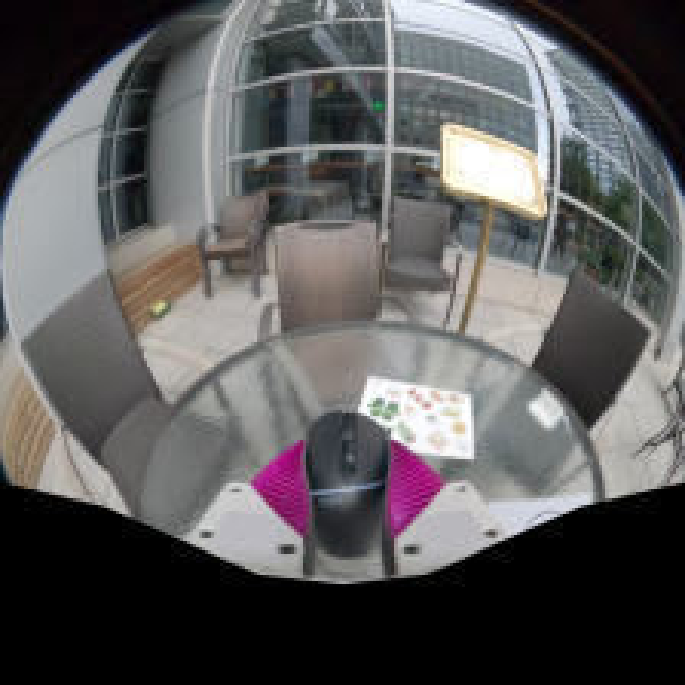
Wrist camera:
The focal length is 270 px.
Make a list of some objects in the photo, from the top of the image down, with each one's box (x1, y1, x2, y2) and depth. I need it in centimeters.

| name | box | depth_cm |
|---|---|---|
| gold sign stand | [440, 125, 547, 333] | 69.7 |
| brown wicker chair | [196, 190, 269, 297] | 252.2 |
| brown wicker chair | [385, 196, 462, 327] | 220.5 |
| brown wicker chair | [257, 220, 413, 339] | 125.3 |
| wooden bench | [116, 242, 202, 333] | 238.5 |
| yellow-green object | [150, 300, 171, 321] | 219.1 |
| white paper | [358, 376, 474, 459] | 45.2 |
| white paper | [529, 388, 566, 431] | 46.1 |
| white paper | [489, 492, 593, 535] | 27.3 |

